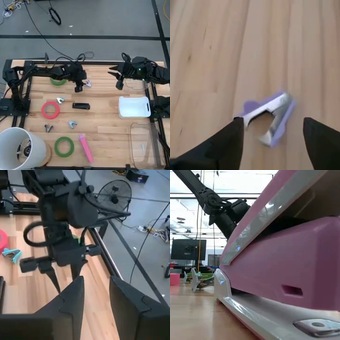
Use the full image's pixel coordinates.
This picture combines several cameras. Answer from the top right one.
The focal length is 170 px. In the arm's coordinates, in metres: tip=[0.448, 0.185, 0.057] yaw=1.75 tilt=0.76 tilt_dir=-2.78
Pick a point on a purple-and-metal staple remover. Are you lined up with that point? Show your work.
Purple-and-metal staple remover: at (275, 106)
Where the gripper would land if lowered straight down: (281, 140)
Offset right in the image ≈ -0.004 m
Offset up in the image ≈ 0.033 m
Image right, in the arm's axes = (cos(yaw), sin(yaw)) = (cos(1.75), sin(1.75)) = (-0.178, 0.984)
Image up, in the arm's axes = (-sin(yaw), cos(yaw)) = (-0.984, -0.178)
Move = offset right * image right + offset up * image up = -0.004 * (-0.178, 0.984) + 0.033 * (-0.984, -0.178) = (-0.032, -0.010) m
Goal = tip + move = (0.448, 0.185) + (-0.032, -0.010) = (0.416, 0.175) m
Length of the move = sqrt((-0.032)^2 + (-0.010)^2) = 0.034 m
Lined up (within 0.02 m)? 0.034 >= 0.02, so no
